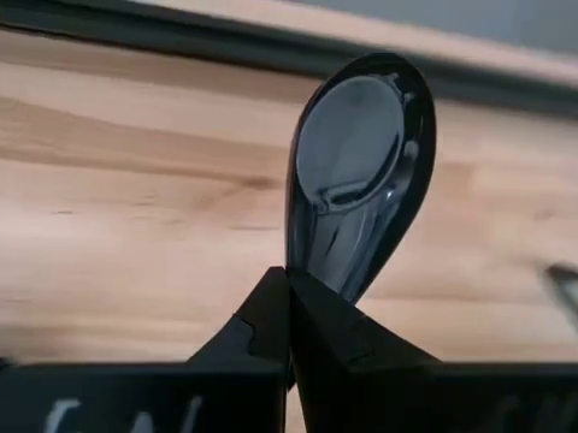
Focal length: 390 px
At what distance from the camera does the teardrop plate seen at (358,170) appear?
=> 11.0 centimeters
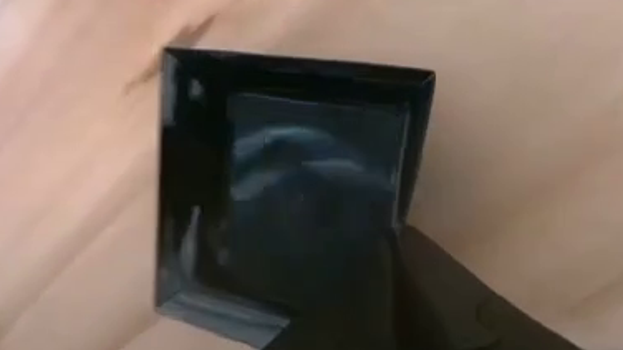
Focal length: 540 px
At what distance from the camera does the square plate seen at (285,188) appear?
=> 10.9 centimeters
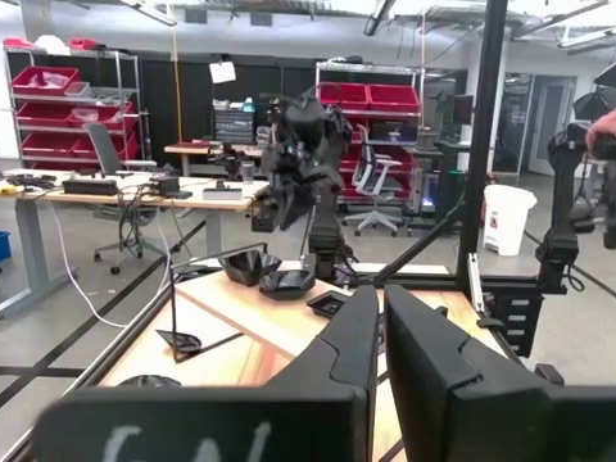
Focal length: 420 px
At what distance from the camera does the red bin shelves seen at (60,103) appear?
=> 470.7 centimeters
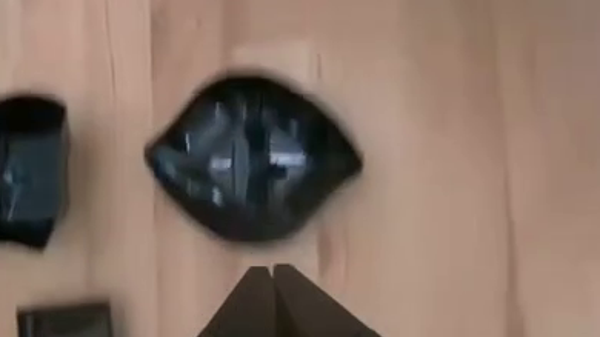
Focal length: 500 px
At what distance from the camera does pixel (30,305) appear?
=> 27.7 centimeters
